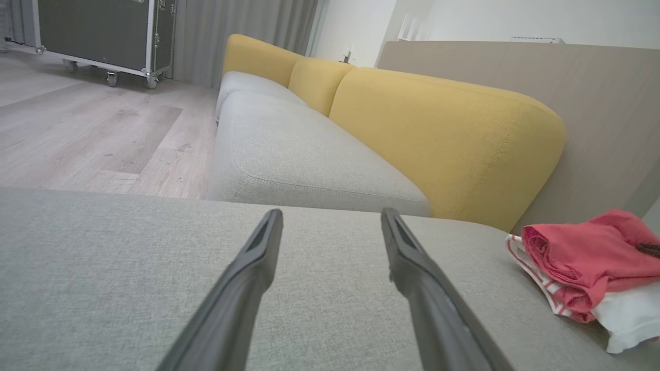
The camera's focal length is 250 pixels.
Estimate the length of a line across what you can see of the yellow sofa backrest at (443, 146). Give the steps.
True size ≈ 42.4 cm
Edges: (431, 208), (456, 81)
Size in the image = √((456 - 431)² + (208 - 81)²) = 129 px
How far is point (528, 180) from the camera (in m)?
0.699
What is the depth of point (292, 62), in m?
2.432
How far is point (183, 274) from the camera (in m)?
0.189
